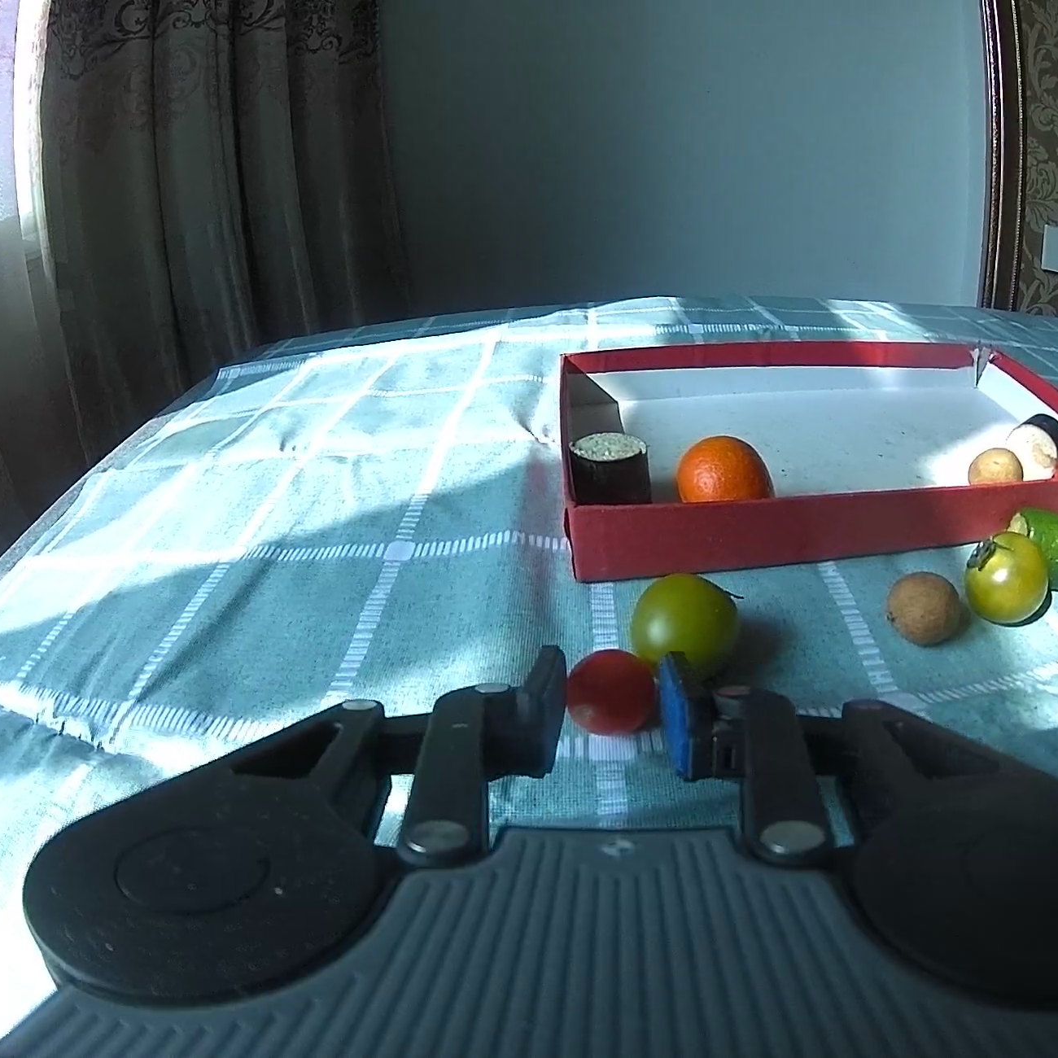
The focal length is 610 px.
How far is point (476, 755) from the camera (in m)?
0.08
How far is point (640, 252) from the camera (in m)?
1.16
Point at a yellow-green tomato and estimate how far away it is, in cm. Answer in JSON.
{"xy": [1006, 579], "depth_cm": 18.7}
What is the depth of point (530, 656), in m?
0.20
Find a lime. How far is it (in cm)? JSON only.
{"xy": [1055, 546], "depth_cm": 20.0}
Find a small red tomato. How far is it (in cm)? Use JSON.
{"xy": [611, 692], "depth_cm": 16.0}
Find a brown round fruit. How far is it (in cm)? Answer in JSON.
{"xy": [924, 609], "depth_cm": 18.6}
